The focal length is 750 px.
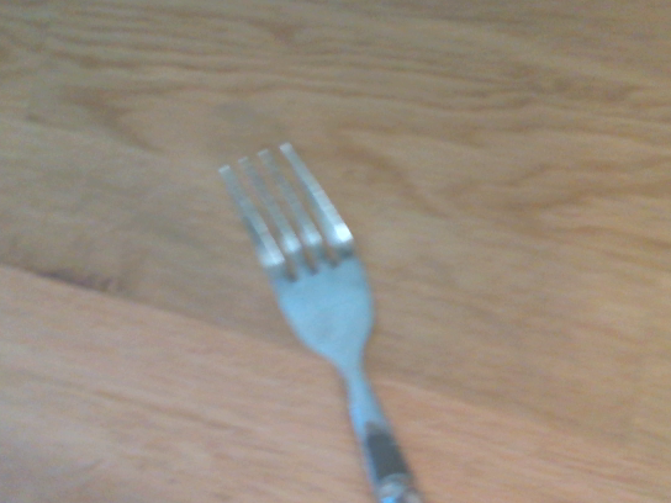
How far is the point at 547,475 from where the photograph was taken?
20.2 centimetres

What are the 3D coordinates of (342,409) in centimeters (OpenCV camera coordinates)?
(0.2, 4.5, 21.3)

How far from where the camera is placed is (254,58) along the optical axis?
0.738ft

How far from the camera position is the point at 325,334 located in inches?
8.30

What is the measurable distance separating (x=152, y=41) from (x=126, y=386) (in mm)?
106

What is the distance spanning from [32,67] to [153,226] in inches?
2.61

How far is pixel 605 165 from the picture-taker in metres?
0.205

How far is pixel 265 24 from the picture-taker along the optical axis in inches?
8.85

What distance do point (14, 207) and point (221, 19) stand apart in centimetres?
8.8

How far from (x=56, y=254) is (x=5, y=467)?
0.067m

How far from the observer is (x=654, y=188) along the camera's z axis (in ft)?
0.666

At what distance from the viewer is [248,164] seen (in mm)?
223

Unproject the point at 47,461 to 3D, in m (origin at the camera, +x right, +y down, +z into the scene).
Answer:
(-0.087, 0.063, 0.229)

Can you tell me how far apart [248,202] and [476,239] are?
67 mm

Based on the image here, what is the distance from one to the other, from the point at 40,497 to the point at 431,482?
0.118m

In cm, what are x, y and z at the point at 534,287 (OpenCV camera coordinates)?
(5.5, 1.0, 20.6)

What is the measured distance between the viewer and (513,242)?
0.208 meters

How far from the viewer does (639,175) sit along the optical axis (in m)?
0.204
